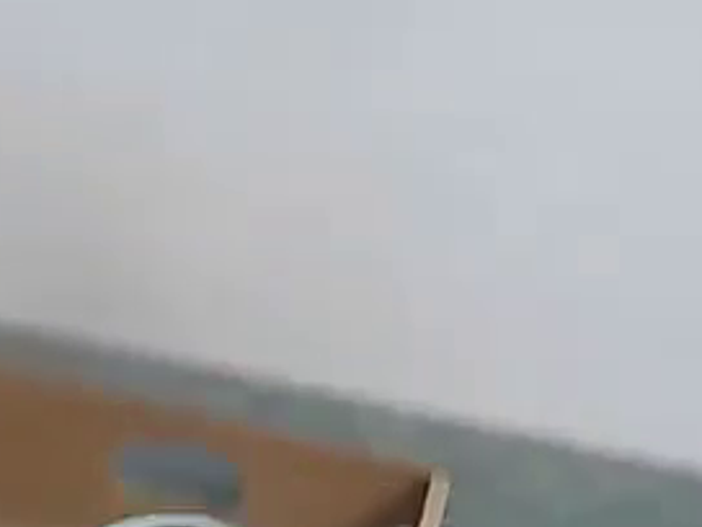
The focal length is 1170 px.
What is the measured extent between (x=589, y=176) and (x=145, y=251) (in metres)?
0.172

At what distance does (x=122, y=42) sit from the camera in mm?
414

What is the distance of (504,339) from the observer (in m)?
0.450

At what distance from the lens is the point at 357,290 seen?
451mm

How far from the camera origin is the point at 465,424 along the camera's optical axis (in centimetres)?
47.3

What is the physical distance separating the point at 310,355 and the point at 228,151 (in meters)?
0.094

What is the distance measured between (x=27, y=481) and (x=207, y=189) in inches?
4.97

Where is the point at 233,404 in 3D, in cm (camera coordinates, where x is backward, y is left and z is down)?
(-47.1, 4.8, 5.7)

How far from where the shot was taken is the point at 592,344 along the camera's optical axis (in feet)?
1.454

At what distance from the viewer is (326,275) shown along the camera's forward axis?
0.450m

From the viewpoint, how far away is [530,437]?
18.52 inches

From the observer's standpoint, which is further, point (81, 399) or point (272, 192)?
point (272, 192)

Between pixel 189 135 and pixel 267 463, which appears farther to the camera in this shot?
pixel 189 135

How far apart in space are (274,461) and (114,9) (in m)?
0.164

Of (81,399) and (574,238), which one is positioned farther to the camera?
(574,238)

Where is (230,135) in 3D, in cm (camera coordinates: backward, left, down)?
(-42.6, 4.3, -4.6)

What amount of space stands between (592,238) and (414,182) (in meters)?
0.065

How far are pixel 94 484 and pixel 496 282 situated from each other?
0.164 m

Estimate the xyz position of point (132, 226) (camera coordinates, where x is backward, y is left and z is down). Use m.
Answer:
(-0.455, 0.085, -0.015)

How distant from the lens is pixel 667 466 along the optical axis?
46.4cm

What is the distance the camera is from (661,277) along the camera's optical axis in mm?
423
